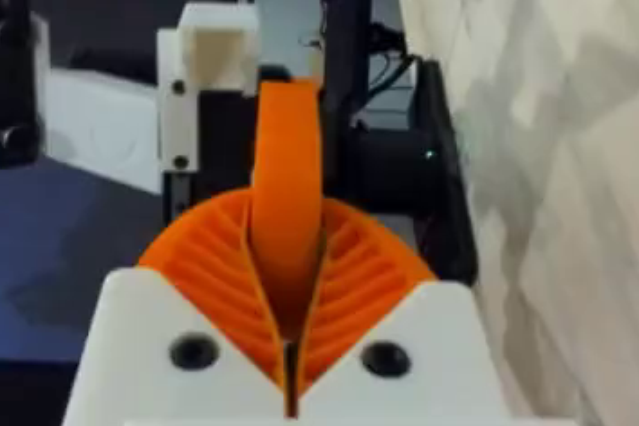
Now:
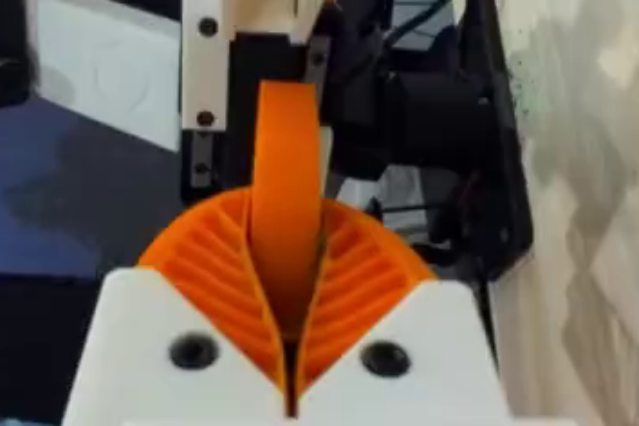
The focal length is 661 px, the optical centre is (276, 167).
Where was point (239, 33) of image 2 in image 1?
[203, 91]
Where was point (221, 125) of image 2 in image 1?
[194, 167]
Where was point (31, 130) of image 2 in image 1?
[34, 224]
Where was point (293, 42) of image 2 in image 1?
[246, 95]
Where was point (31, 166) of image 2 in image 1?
[35, 255]
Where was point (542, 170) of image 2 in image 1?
[481, 207]
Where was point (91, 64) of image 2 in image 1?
[90, 126]
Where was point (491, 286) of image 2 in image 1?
hidden
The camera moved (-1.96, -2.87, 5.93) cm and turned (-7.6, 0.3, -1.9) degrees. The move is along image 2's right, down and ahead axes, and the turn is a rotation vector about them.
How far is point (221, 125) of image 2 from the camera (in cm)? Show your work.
In image 1: (194, 167)
Lens distortion: small
Corrected for the turn = (194, 167) rotated by (7.6, -0.3, 1.9) degrees = (191, 76)
Parallax in y = 76 - 125 = -49 px
Pixels from centre = 76 - 167 = -91 px
Depth = (focal length * move down - pixels from centre * move ahead) / parallax = (661 * (-2.87) - (-91) * 5.93) / (-49) = (-1897.07 - (-539.63)) / (-49) = -1357.44 / (-49) = 27.7 cm
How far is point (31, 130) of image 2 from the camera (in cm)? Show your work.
In image 1: (34, 224)
Lens distortion: small
Corrected for the turn = (34, 224) rotated by (7.6, -0.3, 1.9) degrees = (30, 128)
Parallax in y = 128 - 130 = -2 px, too small to triangulate
Depth: about 230.2 cm
